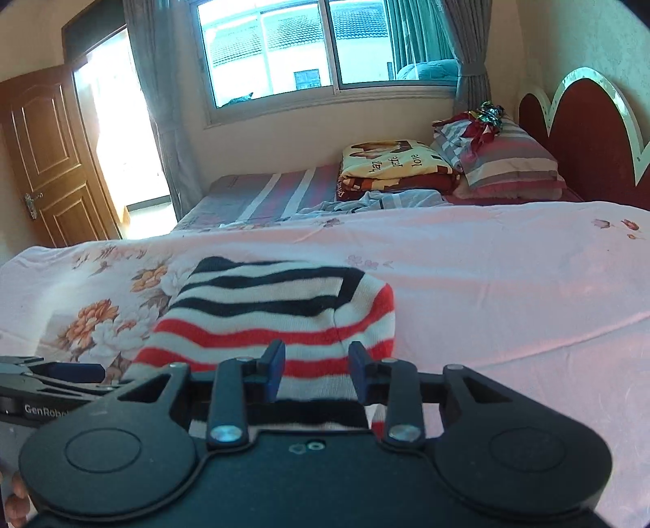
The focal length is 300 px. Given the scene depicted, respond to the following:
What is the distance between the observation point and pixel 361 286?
25.0cm

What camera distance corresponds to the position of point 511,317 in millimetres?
248

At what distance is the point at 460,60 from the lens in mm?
1276

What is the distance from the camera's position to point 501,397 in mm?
69

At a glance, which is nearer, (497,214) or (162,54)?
(497,214)

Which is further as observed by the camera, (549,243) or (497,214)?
(497,214)

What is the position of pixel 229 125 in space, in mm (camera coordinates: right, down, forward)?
(-570, -957, 1699)

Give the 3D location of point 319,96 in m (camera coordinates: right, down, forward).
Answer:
(-0.002, -1.095, 1.616)

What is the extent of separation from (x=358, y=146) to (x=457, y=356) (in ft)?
5.24

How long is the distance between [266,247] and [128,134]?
2937mm

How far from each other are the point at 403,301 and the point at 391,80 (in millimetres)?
1801

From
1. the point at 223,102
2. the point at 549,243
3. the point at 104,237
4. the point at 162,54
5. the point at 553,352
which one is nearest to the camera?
the point at 553,352

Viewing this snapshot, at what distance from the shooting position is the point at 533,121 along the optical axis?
1.23 meters

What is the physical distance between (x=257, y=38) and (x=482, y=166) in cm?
161.0

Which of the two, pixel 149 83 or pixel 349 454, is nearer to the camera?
pixel 349 454

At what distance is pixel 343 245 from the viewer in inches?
15.49

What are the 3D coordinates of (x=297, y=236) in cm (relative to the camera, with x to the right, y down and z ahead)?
(-3.2, -5.6, 42.7)

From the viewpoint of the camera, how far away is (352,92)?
1.57 meters

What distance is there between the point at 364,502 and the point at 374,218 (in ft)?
1.39

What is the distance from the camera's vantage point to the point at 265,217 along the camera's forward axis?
1237 millimetres

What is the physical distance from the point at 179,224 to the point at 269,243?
1.11 metres

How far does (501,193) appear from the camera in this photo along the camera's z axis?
1.03 meters

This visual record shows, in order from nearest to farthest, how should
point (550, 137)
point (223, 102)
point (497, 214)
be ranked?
point (497, 214), point (550, 137), point (223, 102)
